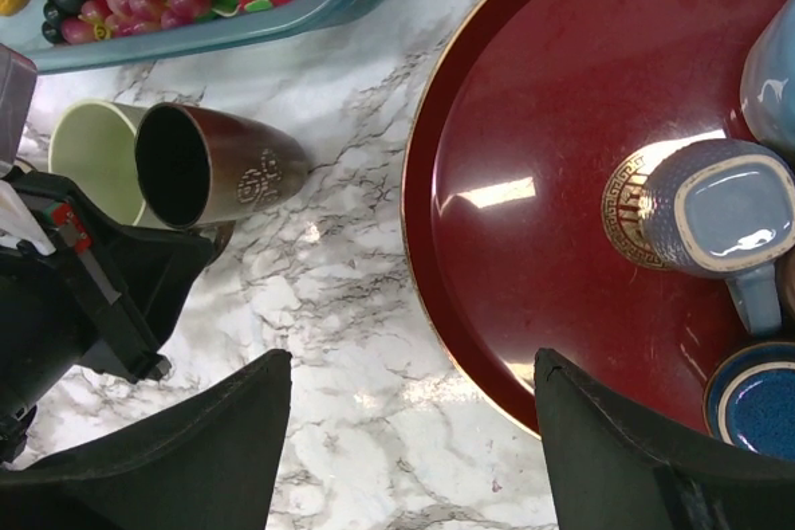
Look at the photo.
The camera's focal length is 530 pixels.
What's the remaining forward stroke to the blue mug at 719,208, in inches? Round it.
Roughly 3 inches.
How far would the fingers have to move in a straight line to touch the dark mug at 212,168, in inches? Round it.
Roughly 7 inches.
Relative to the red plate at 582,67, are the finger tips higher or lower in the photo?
Lower.
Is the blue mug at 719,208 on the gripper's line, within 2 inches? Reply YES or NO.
NO.
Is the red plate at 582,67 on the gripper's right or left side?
Right.
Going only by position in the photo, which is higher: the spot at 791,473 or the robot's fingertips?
The robot's fingertips.
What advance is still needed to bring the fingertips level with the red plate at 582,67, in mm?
Roughly 204 millimetres.
